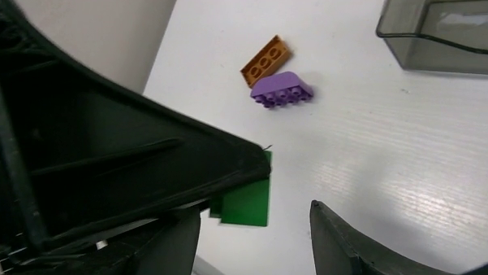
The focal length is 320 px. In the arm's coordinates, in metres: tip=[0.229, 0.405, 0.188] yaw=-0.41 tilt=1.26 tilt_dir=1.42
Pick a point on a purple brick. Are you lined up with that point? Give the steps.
Purple brick: at (281, 89)
Going straight down, the gripper lands at: (253, 209)
Error right in the picture ~ -0.073 m, after correcting for the viewing angle (in raw pixels, the point is right of the landing spot)
Error up in the picture ~ 0.151 m
Picture right, in the arm's axes = (cos(yaw), sin(yaw)) = (cos(-0.41), sin(-0.41)) = (0.917, -0.399)
Picture up, in the arm's axes = (-sin(yaw), cos(yaw)) = (0.399, 0.917)
Move = error right * picture right + error up * picture up = -0.073 * (0.917, -0.399) + 0.151 * (0.399, 0.917) = (-0.007, 0.168) m
Target = tip + move = (0.229, 0.405) + (-0.007, 0.168) = (0.222, 0.573) m
Distance to move = sqrt((-0.007)**2 + 0.168**2) = 0.168 m
Lined up (within 0.02 m)? 0.168 >= 0.02, so no
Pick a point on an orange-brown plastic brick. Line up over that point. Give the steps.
Orange-brown plastic brick: at (276, 53)
Going straight down, the gripper lands at: (253, 209)
Error right in the picture ~ -0.091 m, after correcting for the viewing angle (in raw pixels, the point is right of the landing spot)
Error up in the picture ~ 0.212 m
Picture right, in the arm's axes = (cos(yaw), sin(yaw)) = (cos(-0.41), sin(-0.41)) = (0.917, -0.399)
Picture up, in the arm's axes = (-sin(yaw), cos(yaw)) = (0.399, 0.917)
Move = error right * picture right + error up * picture up = -0.091 * (0.917, -0.399) + 0.212 * (0.399, 0.917) = (0.001, 0.231) m
Target = tip + move = (0.229, 0.405) + (0.001, 0.231) = (0.230, 0.636) m
Distance to move = sqrt(0.001**2 + 0.231**2) = 0.231 m
Already lined up (within 0.02 m)? 0.231 >= 0.02, so no
